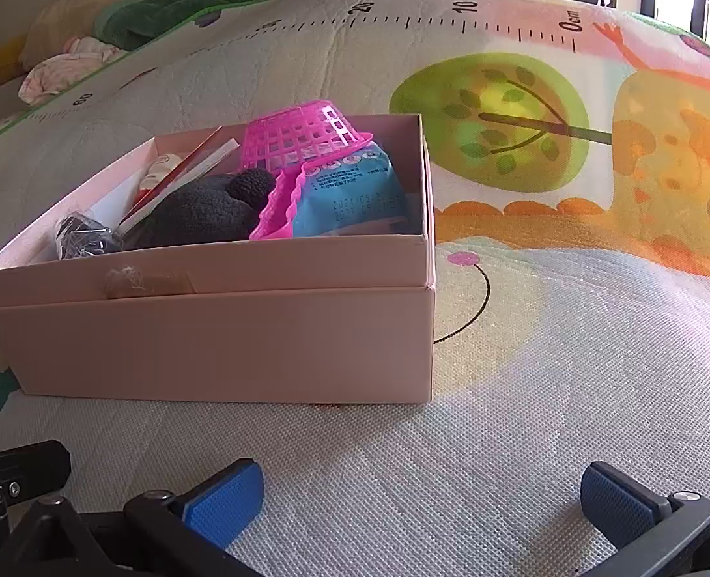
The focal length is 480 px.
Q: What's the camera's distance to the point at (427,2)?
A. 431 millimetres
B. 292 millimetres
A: A
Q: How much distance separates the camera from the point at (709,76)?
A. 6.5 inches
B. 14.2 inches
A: B
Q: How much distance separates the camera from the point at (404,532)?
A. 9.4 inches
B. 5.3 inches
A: B
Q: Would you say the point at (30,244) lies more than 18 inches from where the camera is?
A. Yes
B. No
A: B
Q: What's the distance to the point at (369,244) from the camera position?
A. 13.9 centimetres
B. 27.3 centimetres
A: A
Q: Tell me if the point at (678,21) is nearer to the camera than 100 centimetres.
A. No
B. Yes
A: A
